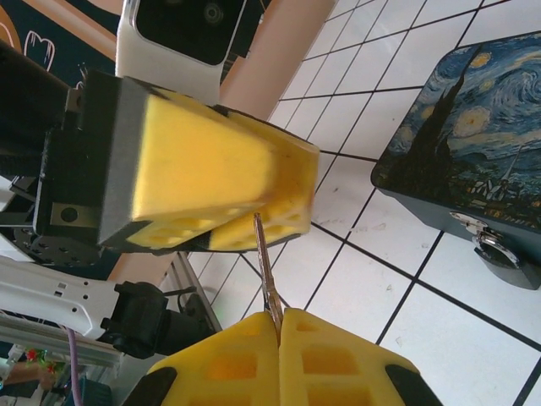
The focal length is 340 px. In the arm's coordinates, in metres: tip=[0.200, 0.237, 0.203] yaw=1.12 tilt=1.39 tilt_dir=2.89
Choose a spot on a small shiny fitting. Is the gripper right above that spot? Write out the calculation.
Small shiny fitting: pixel (489, 241)
Where the gripper would land: below the picture
Error right in the picture: about 0.038 m
Error up in the picture: about 0.089 m
Picture right, in the arm's axes = (cos(yaw), sin(yaw)) = (cos(1.12), sin(1.12)) = (0.436, 0.900)
Picture up, in the arm's axes = (-sin(yaw), cos(yaw)) = (-0.900, 0.436)
Move = error right * picture right + error up * picture up = 0.038 * (0.436, 0.900) + 0.089 * (-0.900, 0.436) = (-0.064, 0.073) m
Target = tip + move = (0.200, 0.237) + (-0.064, 0.073) = (0.136, 0.310) m
Length of the move = sqrt((-0.064)^2 + 0.073^2) = 0.097 m
Lined up (within 0.02 m)? 0.097 >= 0.02, so no
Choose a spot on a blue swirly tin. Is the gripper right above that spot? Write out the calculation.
Blue swirly tin: pixel (461, 126)
Where the gripper would land: below the picture
Error right in the picture: about 0.066 m
Error up in the picture: about 0.152 m
Picture right, in the arm's axes = (cos(yaw), sin(yaw)) = (cos(1.12), sin(1.12)) = (0.436, 0.900)
Picture up, in the arm's axes = (-sin(yaw), cos(yaw)) = (-0.900, 0.436)
Move = error right * picture right + error up * picture up = 0.066 * (0.436, 0.900) + 0.152 * (-0.900, 0.436) = (-0.108, 0.126) m
Target = tip + move = (0.200, 0.237) + (-0.108, 0.126) = (0.092, 0.363) m
Length of the move = sqrt((-0.108)^2 + 0.126^2) = 0.166 m
Lined up (within 0.02 m)? 0.166 >= 0.02, so no
